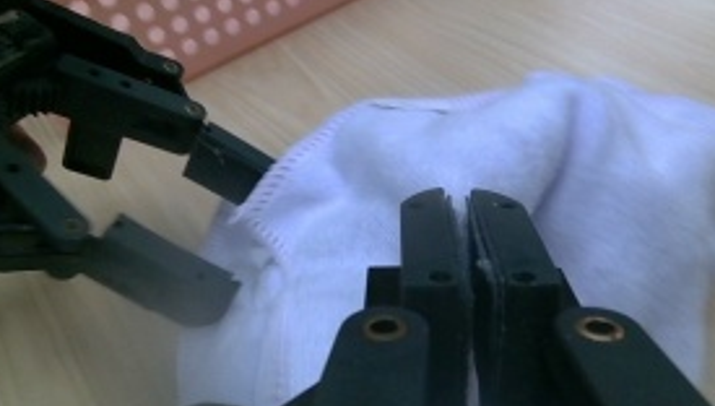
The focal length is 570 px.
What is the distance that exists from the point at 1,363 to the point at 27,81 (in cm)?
13.3

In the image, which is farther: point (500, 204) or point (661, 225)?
point (661, 225)

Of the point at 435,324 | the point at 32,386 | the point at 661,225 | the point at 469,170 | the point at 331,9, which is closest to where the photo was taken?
the point at 435,324

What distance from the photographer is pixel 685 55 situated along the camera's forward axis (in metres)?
0.307

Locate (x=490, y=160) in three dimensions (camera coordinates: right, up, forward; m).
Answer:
(0.033, 0.011, 0.139)

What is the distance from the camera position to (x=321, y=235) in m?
0.156

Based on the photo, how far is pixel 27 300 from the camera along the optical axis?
0.274m

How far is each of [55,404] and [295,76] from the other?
0.218m

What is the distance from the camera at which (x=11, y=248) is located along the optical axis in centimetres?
16.0

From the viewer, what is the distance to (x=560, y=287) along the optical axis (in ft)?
0.246

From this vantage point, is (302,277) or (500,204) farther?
(302,277)

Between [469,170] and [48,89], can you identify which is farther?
[48,89]

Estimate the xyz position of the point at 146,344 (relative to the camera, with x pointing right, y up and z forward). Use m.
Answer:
(-0.087, -0.059, 0.245)

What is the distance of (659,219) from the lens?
0.523ft

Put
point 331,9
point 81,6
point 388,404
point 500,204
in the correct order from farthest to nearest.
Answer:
point 331,9 > point 81,6 > point 500,204 > point 388,404

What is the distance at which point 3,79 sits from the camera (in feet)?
0.589

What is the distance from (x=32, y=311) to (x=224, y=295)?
14.0 cm

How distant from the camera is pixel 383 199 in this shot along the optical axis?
15.1 cm

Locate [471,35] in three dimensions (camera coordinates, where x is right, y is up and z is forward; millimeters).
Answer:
(74, 108, 357)

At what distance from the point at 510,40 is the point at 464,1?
6.0 centimetres

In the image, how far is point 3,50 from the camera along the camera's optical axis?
0.181 meters

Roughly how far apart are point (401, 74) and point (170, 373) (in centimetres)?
20.8

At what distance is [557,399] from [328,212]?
3.90 inches
